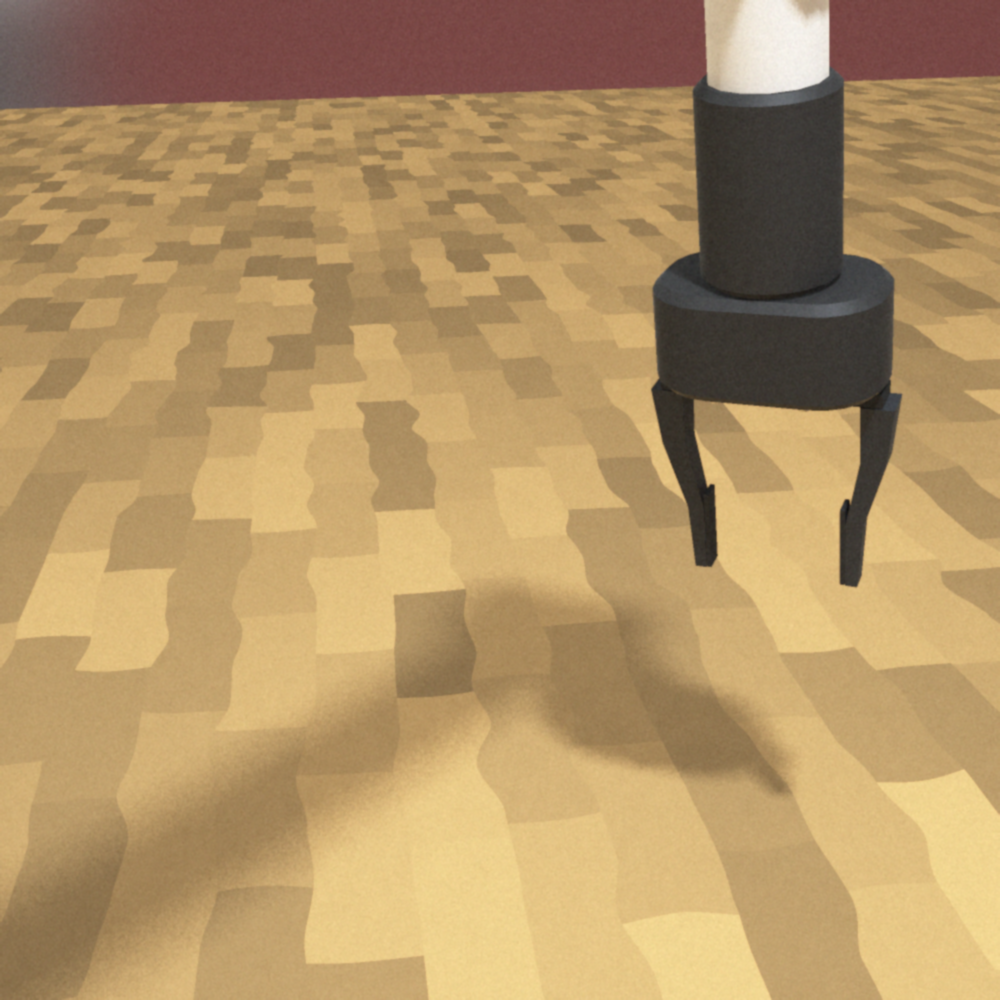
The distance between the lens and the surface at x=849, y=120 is 353 cm.
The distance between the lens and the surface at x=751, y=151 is 52 cm.
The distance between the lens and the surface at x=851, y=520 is 60 cm.
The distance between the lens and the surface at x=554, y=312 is 173 cm.
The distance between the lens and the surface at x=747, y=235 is 54 cm.
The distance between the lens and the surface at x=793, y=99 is 51 cm.
